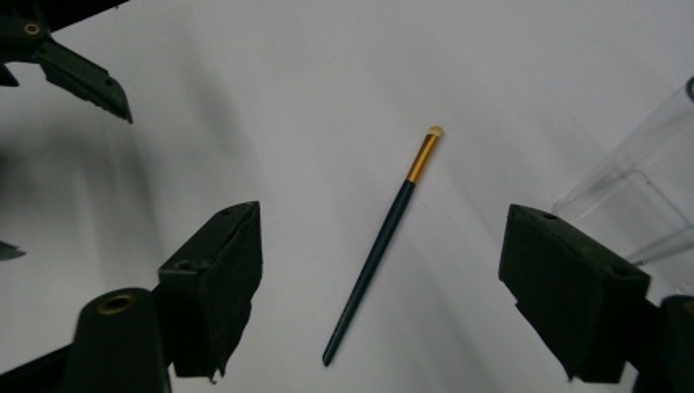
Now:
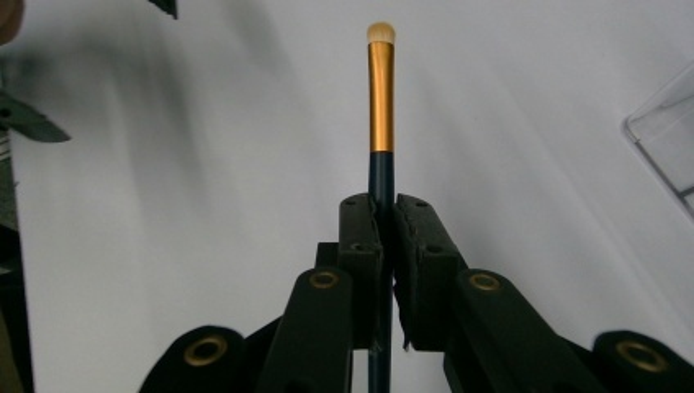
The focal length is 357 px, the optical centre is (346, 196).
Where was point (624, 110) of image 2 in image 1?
[553, 196]
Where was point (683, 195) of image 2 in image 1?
hidden
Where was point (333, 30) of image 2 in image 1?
[290, 122]
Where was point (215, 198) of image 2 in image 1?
hidden
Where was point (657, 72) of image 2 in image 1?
[578, 159]
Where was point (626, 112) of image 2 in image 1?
[555, 197]
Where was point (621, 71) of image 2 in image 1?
[548, 157]
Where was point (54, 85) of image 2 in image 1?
[22, 180]
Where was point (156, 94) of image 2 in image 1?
[123, 187]
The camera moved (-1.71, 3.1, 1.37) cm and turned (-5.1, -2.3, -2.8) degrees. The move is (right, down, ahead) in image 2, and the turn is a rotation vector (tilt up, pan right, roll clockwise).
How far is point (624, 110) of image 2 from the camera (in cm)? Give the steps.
Match in image 1: (553, 196)
Lens distortion: small
Without the rotation = (553, 196) rotated by (5.1, 2.3, 2.8) degrees = (574, 175)
Disparity in y = 175 - 110 = 65 px
Pixels from centre = 175 - 196 = -21 px
Depth = (focal length * move down - pixels from centre * move ahead) / disparity = (357 * 3.1 - (-21) * 1.37) / 65 = (1106.7 - (-28.77)) / 65 = 1135.47 / 65 = 17.5 cm
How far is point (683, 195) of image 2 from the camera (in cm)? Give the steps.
Match in image 1: hidden, so can't triangulate
Estimated depth ≈ 15.8 cm
